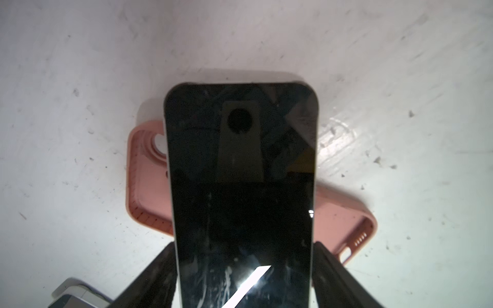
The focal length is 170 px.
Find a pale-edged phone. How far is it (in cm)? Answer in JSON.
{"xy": [240, 186], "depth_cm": 8.2}
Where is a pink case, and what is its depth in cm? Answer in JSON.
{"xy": [149, 186], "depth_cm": 11.9}
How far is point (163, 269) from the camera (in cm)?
7.5
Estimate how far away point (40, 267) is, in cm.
18.4
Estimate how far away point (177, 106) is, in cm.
7.6
